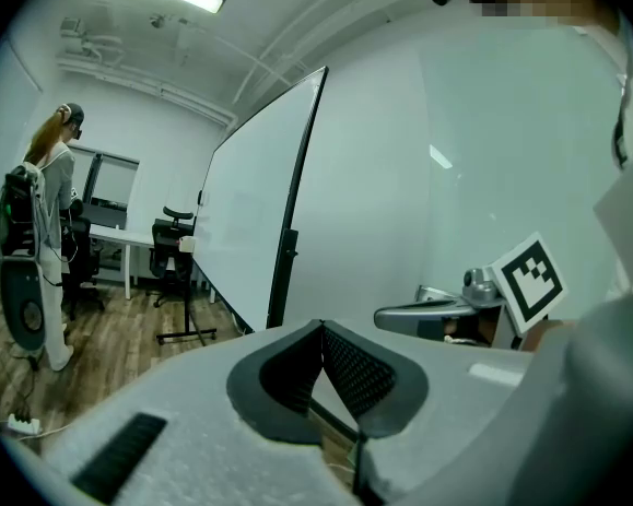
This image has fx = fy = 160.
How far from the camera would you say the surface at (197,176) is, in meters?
That's 2.48 metres.

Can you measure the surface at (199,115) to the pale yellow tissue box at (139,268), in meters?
I can't spot any pale yellow tissue box.

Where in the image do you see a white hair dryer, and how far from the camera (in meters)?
I can't find the white hair dryer in this picture.

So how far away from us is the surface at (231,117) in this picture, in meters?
I'd say 2.39 metres.

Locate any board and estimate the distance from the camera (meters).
(256,216), 0.53 metres

